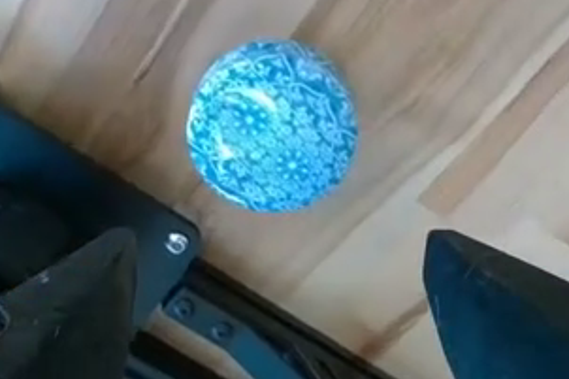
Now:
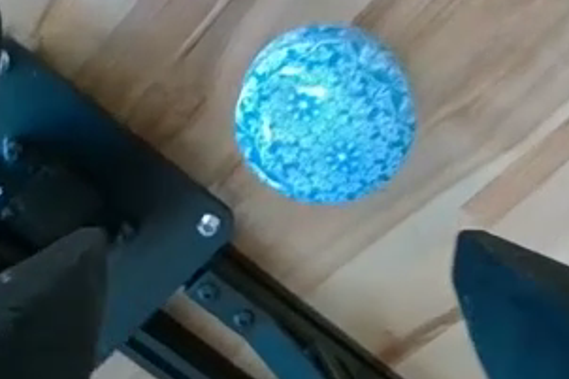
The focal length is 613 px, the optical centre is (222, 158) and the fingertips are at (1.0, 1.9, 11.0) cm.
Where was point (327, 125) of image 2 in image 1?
[274, 136]
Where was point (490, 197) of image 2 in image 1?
[443, 188]
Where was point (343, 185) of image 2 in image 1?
[297, 192]
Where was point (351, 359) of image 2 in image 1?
[331, 358]
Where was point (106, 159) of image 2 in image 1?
[72, 190]
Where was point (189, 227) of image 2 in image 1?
[158, 247]
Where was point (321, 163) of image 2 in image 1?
[273, 173]
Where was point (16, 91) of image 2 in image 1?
out of view
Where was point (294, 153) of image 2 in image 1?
[246, 167]
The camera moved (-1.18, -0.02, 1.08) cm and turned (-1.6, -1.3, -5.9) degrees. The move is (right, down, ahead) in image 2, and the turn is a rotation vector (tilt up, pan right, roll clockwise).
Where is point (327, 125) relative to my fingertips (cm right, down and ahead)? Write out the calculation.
Match in image 1: (274, 136)
Lens distortion: small
With the camera's turn undone = (274, 136) rotated by (1.6, 1.3, 5.9) degrees = (291, 125)
Disparity in x = 291 - 327 = -36 px
Pixels from centre = 291 - 222 = 69 px
Depth = (focal length * move right - pixels from centre * move ahead) / disparity = (613 * (-1.18) - 69 * 1.08) / (-36) = (-723.34 - 74.52) / (-36) = -797.86 / (-36) = 22.2 cm
Right of the camera = (x - centre x) * depth / focal length = (327 - 222) * 22.2 / 613 = 3.8 cm
Down from the camera = (y - centre y) * depth / focal length = (125 - 158) * 22.2 / 613 = -1.2 cm
From the fingertips = (right, down, depth) - fingertips = (3.8, -1.2, 22.2) - (1.0, 1.9, 11.0) = (2.8, -3.1, 11.2) cm
Between the fingers? no
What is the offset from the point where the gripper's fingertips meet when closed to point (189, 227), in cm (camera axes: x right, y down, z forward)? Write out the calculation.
Match in image 1: (158, 247)
Lens distortion: small
With the camera's turn undone = (158, 247) rotated by (1.6, 1.3, 5.9) degrees = (164, 223)
Disparity in x = 164 - 189 = -25 px
Pixels from centre = 164 - 222 = -58 px
Depth = (focal length * move right - pixels from centre * move ahead) / disparity = (613 * (-1.18) - (-58) * 1.08) / (-25) = (-723.34 - (-62.64)) / (-25) = -660.7 / (-25) = 26.4 cm
Right of the camera = (x - centre x) * depth / focal length = (189 - 222) * 26.4 / 613 = -1.4 cm
Down from the camera = (y - centre y) * depth / focal length = (227 - 158) * 26.4 / 613 = 3.0 cm
From the fingertips = (right, down, depth) - fingertips = (-1.4, 3.0, 26.4) - (1.0, 1.9, 11.0) = (-2.4, 1.1, 15.4) cm
Between the fingers? no
